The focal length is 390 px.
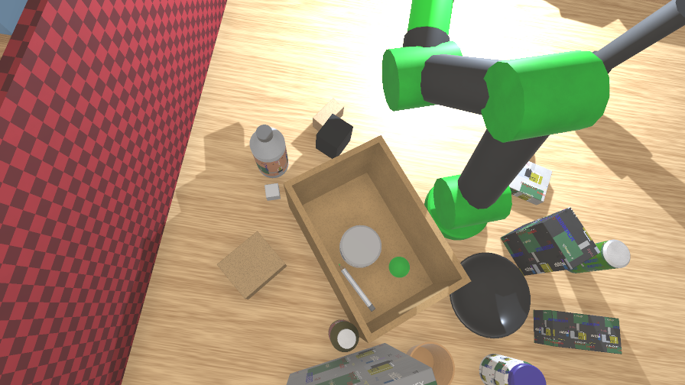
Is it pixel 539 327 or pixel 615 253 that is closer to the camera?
pixel 615 253

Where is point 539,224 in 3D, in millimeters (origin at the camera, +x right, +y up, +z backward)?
(358, -59, -703)

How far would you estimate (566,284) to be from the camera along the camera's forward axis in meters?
0.83

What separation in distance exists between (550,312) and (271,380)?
1.815ft

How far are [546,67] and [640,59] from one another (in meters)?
0.79

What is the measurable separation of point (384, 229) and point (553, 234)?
12.59 inches

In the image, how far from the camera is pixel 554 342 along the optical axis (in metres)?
0.73

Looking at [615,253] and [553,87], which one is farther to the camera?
[615,253]

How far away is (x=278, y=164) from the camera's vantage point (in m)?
0.79

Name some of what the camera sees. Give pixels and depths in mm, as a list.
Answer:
- box [327, 113]: 855 mm
- bowl [491, 296]: 808 mm
- ball [399, 266]: 771 mm

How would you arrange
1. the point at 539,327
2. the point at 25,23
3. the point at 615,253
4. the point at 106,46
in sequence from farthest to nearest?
the point at 539,327 → the point at 615,253 → the point at 106,46 → the point at 25,23

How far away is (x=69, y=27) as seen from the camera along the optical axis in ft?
1.48

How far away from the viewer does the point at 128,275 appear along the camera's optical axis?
0.68m

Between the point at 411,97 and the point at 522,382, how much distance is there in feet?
1.68

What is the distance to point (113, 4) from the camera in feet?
1.72

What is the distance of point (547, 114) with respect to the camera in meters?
0.47

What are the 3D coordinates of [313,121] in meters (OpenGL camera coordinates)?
(-0.066, 0.159, -0.866)

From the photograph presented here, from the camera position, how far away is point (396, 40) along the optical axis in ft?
3.19
